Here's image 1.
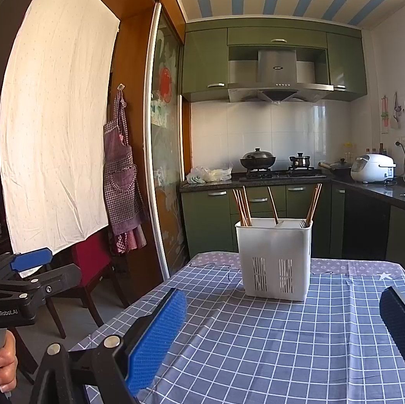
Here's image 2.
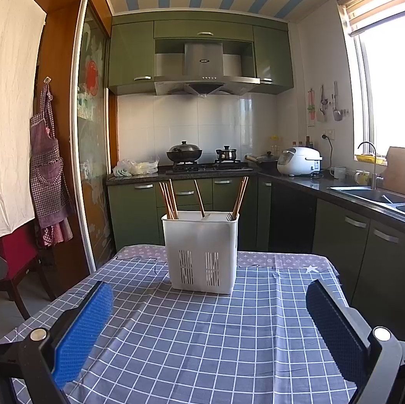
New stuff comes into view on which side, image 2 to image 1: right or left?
Left.
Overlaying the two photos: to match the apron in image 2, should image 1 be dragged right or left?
Left.
